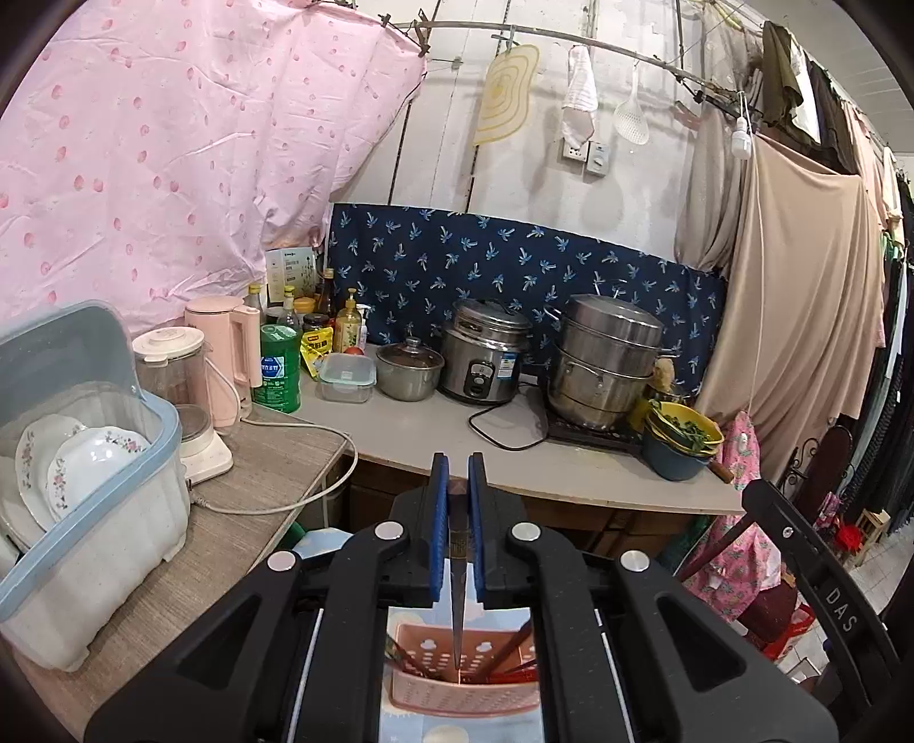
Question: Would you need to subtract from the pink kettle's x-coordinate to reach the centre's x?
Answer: No

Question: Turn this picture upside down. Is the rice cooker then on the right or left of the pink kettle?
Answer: Left

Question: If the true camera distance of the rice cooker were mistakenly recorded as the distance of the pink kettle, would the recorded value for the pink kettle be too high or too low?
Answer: Too high

